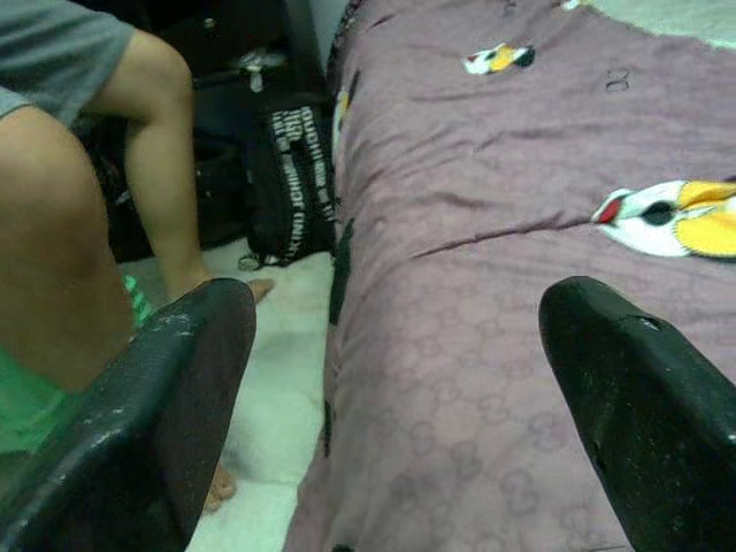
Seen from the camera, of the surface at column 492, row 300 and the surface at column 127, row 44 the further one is the surface at column 127, row 44.
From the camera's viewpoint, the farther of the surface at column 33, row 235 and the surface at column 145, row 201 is the surface at column 145, row 201.
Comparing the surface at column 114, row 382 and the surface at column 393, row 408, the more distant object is the surface at column 393, row 408.
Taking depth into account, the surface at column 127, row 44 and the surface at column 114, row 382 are 30.6 inches apart.
